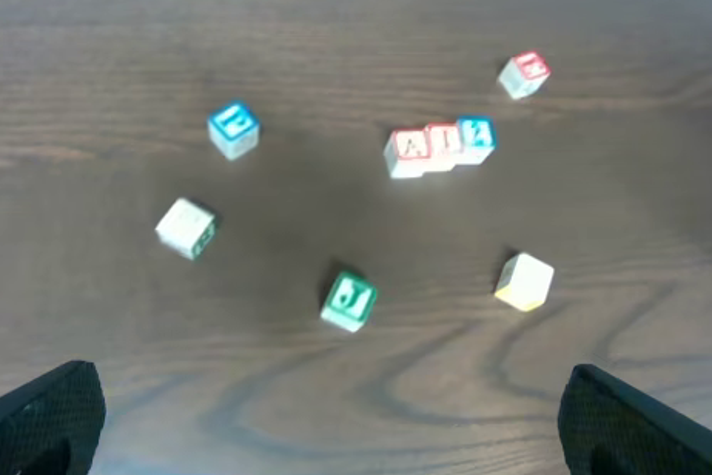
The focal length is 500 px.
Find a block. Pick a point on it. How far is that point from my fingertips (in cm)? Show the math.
Where the fingertips would meet: at (322, 389), depth: about 9.5 cm
Block: at (520, 290), depth: about 38.6 cm
Ahead = object depth - fingertip depth = 38.6 - 9.5 = 29.1 cm
Right of the fingertips: about 15.0 cm
Down from the fingertips: about 2.7 cm
Straight-line distance = sqrt(ahead^2 + right^2 + down^2) = sqrt(29.1^2 + 15.0^2 + 2.7^2) = 32.8 cm
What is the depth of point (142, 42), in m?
0.457
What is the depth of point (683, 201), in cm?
48.0
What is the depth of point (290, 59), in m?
0.475
